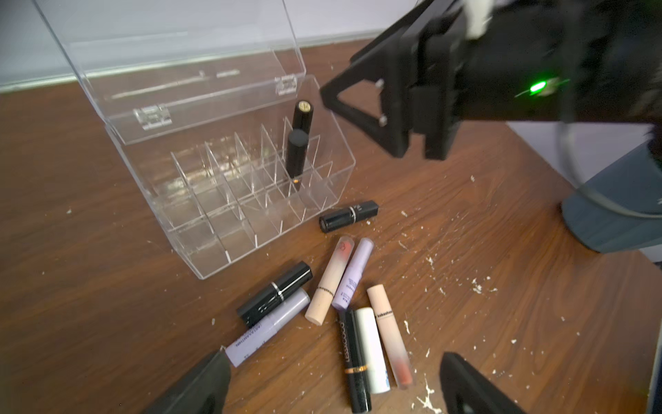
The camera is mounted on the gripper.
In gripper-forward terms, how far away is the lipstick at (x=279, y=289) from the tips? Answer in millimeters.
109

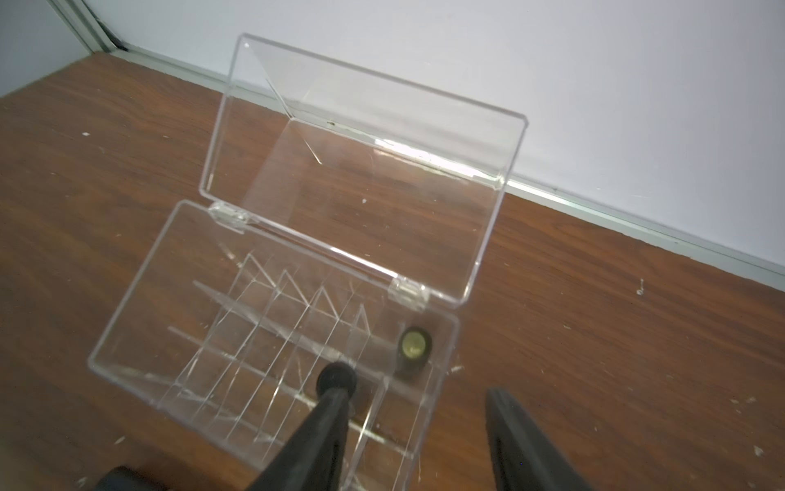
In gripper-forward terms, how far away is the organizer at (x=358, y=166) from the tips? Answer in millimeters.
288

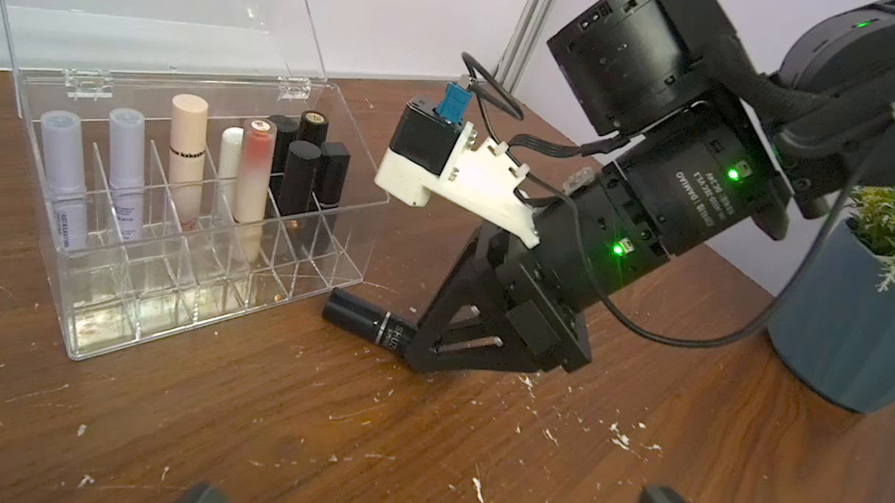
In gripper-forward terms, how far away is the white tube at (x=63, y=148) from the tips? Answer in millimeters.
183

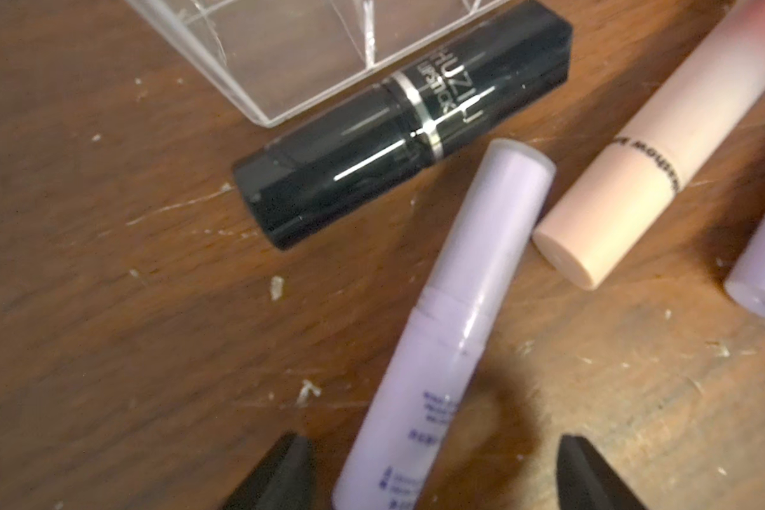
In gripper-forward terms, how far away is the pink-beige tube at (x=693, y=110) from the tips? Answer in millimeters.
37

